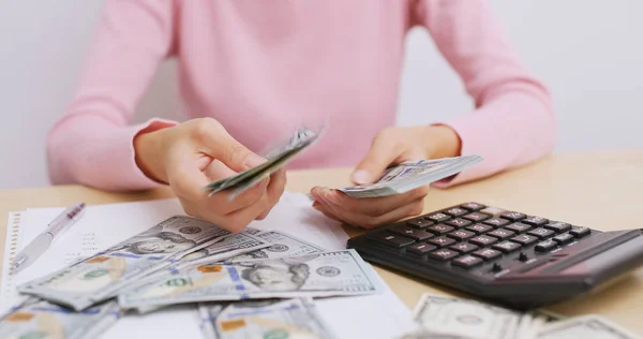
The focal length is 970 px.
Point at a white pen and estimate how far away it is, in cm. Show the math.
Position in the image: (47, 237)
Edges: (10, 271), (84, 203)
Span in pixels = √((84 - 10)² + (271 - 203)²) = 100 px
Real span ≈ 6.7 cm
Depth = focal length · real span / span in pixels = 970 · 6.7 / 100 = 65.0 cm
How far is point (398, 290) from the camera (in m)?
0.56
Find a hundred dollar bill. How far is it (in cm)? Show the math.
Position in the image: (259, 281)
Edges: (118, 296), (373, 270)
Span in pixels = √((373 - 118)² + (296 - 270)²) = 256 px
Real span ≈ 14.8 cm
Depth = focal length · real span / span in pixels = 970 · 14.8 / 256 = 56.1 cm
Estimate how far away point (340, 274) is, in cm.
57.6
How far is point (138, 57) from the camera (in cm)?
90.7
